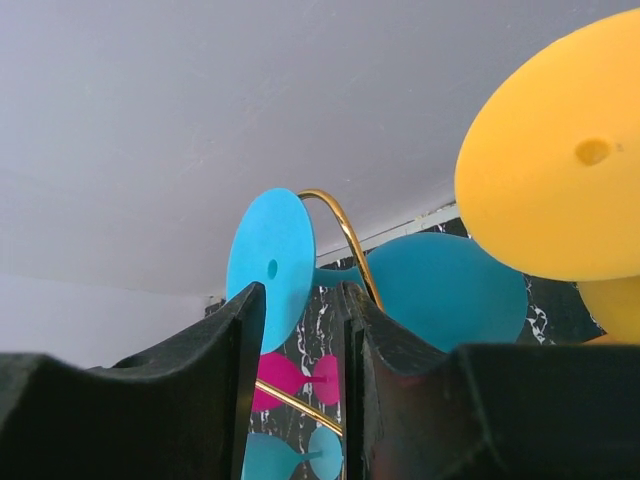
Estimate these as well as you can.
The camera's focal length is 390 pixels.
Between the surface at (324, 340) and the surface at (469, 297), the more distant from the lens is the surface at (324, 340).
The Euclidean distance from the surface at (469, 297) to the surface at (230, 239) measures 0.501 m.
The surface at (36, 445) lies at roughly 0.031 m from the camera.
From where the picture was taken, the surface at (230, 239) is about 0.657 m away.
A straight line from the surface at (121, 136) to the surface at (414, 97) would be 0.295 m long.
